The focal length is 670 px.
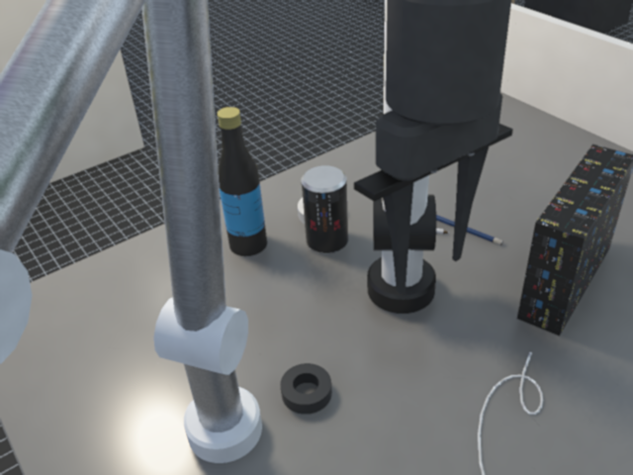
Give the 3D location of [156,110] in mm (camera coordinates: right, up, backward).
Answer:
(-131, 104, -552)

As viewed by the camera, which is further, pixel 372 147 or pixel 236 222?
pixel 372 147

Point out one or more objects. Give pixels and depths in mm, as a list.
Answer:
- can [325, 209]: 965 mm
- bottle [239, 189]: 951 mm

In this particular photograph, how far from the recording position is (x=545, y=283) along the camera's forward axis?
2.747ft

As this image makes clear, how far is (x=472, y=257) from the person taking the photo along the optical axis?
3.281 ft

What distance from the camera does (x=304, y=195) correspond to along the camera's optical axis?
0.97 meters

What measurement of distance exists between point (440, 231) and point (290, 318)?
0.28 meters

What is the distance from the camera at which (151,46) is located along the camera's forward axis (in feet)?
1.72

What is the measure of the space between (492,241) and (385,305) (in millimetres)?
221

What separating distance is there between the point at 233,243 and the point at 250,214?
65 millimetres

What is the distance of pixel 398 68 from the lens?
38.7cm

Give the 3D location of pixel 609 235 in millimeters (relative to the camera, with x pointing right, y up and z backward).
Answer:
(412, 3, -943)

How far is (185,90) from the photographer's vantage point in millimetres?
536

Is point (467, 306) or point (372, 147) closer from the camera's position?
point (467, 306)

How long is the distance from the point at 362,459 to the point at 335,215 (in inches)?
14.25

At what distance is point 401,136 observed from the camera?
393 millimetres

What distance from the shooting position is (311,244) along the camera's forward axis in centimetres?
102.1

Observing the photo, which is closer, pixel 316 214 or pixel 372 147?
pixel 316 214
